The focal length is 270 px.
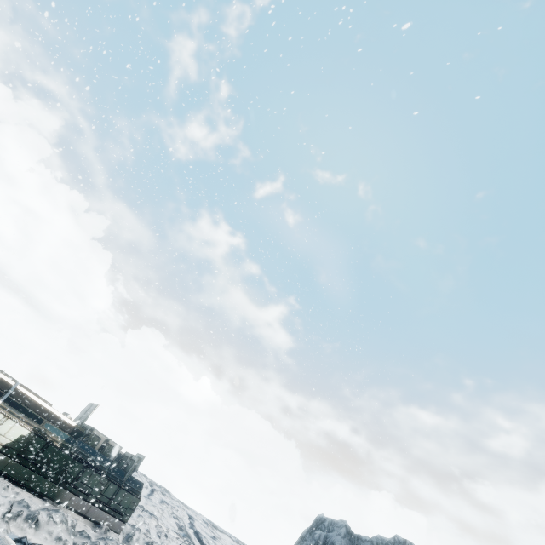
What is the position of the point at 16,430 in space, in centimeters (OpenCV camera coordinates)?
(-1899, 1172, 2022)

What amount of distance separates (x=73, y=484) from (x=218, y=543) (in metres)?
34.9

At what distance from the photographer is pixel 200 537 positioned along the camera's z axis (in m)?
39.6

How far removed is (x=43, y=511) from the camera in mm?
17688

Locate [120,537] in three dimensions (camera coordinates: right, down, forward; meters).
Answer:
(-12.65, 22.07, 22.67)

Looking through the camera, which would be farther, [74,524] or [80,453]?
[80,453]

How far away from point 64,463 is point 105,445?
153 inches

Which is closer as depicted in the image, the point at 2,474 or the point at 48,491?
the point at 2,474

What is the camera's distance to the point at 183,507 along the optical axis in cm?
4925

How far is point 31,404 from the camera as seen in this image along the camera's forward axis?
22.8 meters

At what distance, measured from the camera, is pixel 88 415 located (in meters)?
27.9

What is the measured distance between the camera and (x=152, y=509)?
3631cm

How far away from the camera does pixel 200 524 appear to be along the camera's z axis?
4622cm

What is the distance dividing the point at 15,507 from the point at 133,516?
17768 millimetres

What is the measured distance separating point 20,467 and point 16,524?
5331 mm

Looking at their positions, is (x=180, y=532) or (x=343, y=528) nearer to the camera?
(x=343, y=528)

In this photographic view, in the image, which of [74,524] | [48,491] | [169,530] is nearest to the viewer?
[74,524]

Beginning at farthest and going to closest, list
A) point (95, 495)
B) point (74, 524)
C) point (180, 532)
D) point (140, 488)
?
point (180, 532)
point (140, 488)
point (95, 495)
point (74, 524)

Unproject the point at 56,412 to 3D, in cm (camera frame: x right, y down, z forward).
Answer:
(-1927, 1251, 2433)

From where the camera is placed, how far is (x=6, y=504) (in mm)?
15812

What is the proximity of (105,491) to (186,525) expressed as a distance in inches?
1044

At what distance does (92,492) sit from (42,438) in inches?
243

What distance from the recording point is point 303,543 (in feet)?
105
